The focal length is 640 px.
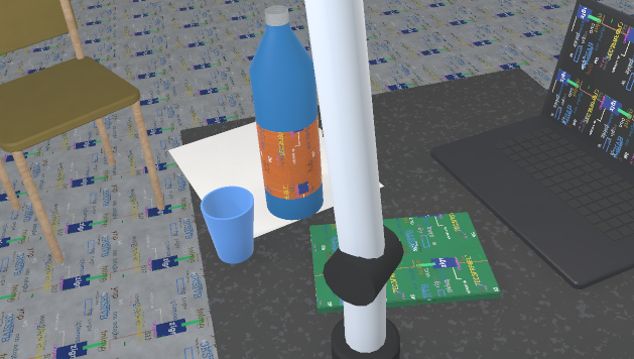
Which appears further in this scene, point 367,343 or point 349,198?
point 367,343

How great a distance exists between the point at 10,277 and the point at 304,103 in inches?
61.14

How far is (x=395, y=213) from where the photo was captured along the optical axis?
951 mm

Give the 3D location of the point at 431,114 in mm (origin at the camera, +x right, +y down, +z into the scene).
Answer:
(211, -119, 1170)

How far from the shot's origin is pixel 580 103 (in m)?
1.044

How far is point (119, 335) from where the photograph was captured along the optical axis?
179.0 centimetres

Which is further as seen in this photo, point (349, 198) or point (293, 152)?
point (293, 152)

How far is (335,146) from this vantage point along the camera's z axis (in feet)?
1.832

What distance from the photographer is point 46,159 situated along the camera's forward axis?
2.535 m

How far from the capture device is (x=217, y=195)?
2.875 ft

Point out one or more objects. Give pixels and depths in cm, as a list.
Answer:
- bottle [286, 120]: 84.7 cm
- book [425, 266]: 84.4 cm
- cup [233, 230]: 83.7 cm
- laptop [610, 150]: 100.3 cm

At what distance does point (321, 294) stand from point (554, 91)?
22.42 inches

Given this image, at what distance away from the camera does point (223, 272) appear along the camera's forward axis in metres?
0.870

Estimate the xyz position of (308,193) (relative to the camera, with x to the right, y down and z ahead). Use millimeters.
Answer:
(-12, 20, 929)

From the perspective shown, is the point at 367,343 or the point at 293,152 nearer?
the point at 367,343

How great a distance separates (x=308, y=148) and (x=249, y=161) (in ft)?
0.718

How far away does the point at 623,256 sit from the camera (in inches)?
32.95

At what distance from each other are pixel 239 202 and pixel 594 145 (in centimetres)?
57.9
